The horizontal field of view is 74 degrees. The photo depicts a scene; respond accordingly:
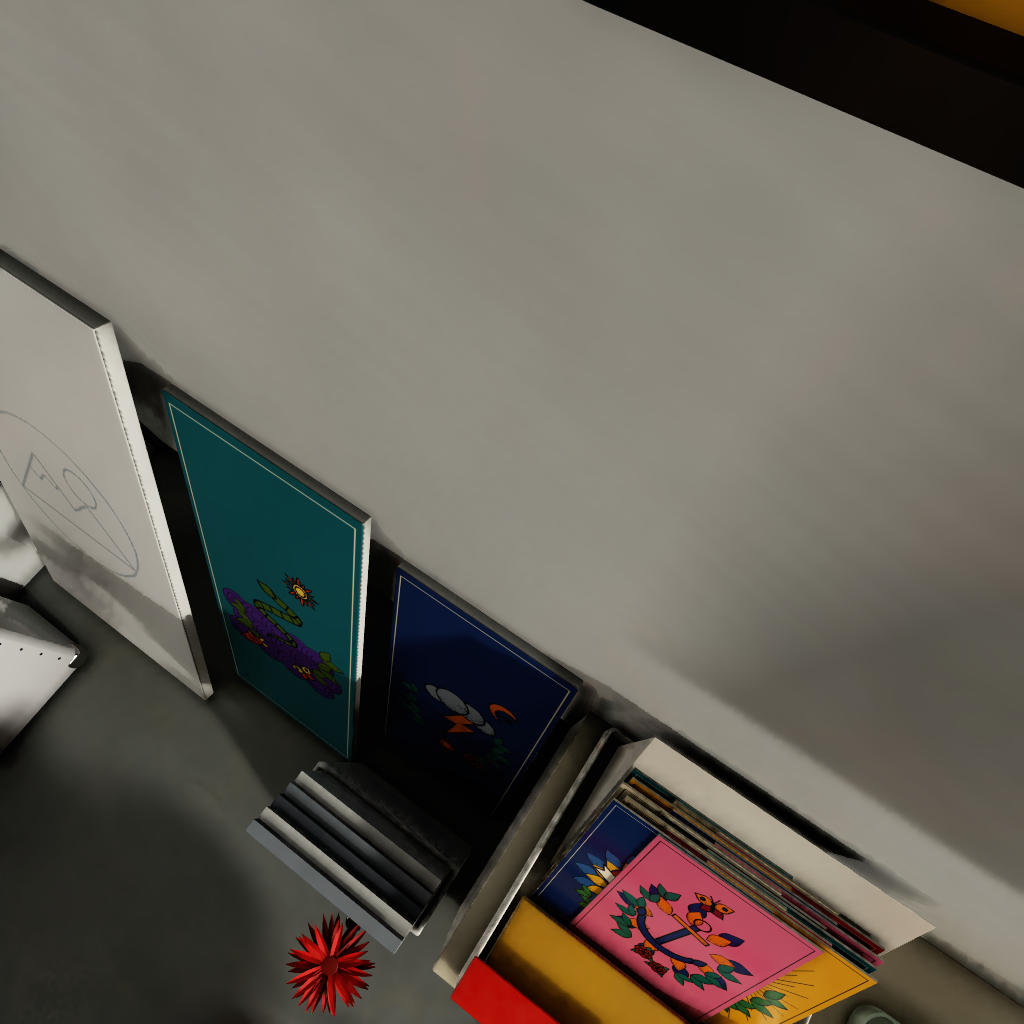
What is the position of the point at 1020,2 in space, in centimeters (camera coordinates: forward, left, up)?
(9.4, -7.1, 7.1)

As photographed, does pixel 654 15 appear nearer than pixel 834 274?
Yes

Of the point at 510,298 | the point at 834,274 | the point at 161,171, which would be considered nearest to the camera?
the point at 834,274

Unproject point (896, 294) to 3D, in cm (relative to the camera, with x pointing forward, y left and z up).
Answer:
(16.0, -9.1, 5.2)

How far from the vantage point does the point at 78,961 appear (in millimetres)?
1346

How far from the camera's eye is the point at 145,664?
1.55 metres

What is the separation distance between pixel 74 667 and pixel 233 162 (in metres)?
1.59

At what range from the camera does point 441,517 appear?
2.022 feet

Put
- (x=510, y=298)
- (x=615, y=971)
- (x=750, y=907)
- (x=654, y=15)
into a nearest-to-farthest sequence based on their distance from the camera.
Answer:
(x=654, y=15) → (x=510, y=298) → (x=750, y=907) → (x=615, y=971)

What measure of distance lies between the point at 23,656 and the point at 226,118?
4.870 ft

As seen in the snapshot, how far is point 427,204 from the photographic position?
0.24 m

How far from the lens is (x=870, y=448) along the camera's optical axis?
20.8 centimetres

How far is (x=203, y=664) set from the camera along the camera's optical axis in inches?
55.70

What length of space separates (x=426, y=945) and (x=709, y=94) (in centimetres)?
155.2

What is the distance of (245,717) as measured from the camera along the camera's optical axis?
1.51m

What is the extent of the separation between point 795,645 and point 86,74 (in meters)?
0.45

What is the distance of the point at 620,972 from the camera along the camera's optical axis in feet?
3.04

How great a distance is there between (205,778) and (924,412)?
161.8 cm

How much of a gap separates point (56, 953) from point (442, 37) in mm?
1790

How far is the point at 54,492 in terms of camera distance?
1204 millimetres

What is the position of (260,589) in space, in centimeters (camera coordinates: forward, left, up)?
(112.6, 42.1, -13.0)

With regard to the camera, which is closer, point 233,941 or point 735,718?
point 735,718
